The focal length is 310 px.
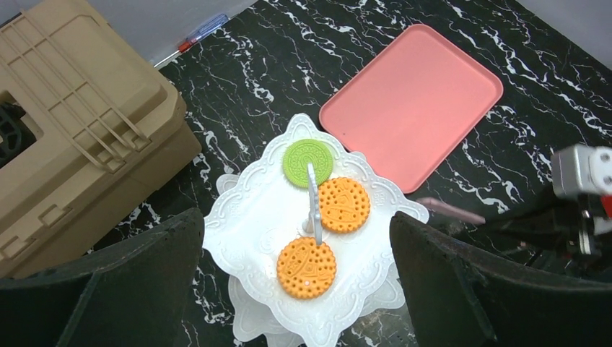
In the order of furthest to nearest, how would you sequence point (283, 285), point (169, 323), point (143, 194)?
point (143, 194) > point (283, 285) > point (169, 323)

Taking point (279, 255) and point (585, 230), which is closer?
point (279, 255)

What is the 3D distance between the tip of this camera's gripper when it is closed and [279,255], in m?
0.116

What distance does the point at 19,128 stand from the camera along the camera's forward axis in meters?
0.336

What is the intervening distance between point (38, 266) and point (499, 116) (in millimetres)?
776

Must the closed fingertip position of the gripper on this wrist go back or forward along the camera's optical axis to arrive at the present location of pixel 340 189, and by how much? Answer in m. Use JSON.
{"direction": "forward", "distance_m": 0.116}

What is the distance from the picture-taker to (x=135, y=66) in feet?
1.193

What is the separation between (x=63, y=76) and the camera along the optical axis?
0.353 metres

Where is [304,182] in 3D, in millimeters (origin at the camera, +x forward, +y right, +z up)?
(270, 3, -5)

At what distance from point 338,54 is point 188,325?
548 mm

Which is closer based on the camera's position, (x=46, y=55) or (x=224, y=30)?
(x=46, y=55)

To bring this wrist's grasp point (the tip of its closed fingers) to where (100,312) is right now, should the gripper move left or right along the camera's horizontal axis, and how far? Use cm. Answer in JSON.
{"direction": "left", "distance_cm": 4.5}

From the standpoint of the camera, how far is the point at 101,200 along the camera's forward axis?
1.360 feet

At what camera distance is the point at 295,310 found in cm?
24.4

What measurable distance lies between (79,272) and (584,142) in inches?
29.67

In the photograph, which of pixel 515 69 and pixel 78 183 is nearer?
pixel 78 183

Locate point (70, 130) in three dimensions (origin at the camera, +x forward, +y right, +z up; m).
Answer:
(0.334, -0.249, 0.050)

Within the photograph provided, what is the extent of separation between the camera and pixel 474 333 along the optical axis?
77mm

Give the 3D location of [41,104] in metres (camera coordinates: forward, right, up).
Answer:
(0.341, -0.287, 0.080)

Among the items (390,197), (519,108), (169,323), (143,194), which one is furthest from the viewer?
(519,108)

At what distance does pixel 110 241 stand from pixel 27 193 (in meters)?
0.214

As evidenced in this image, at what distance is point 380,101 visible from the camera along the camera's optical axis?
0.579 meters

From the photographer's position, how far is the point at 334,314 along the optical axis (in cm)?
24.2

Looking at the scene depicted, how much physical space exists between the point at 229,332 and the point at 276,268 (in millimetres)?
295

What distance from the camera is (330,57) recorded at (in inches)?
24.03

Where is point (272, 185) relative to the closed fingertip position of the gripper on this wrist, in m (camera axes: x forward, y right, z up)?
(0.125, -0.022, 0.010)

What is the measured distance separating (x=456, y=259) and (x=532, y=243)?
0.374 metres
